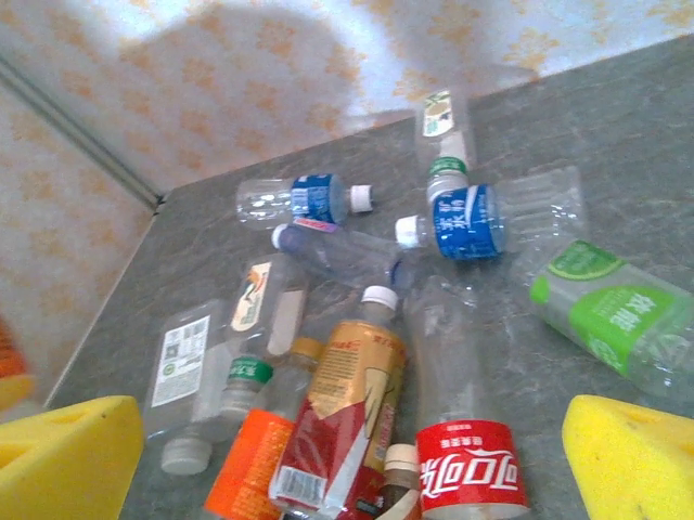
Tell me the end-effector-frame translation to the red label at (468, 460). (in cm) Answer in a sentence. Along the gripper's own axes, the red label at (468, 460) is offset from the fingertips by 6.7 cm to the right, 13.9 cm down and 9.7 cm forward.
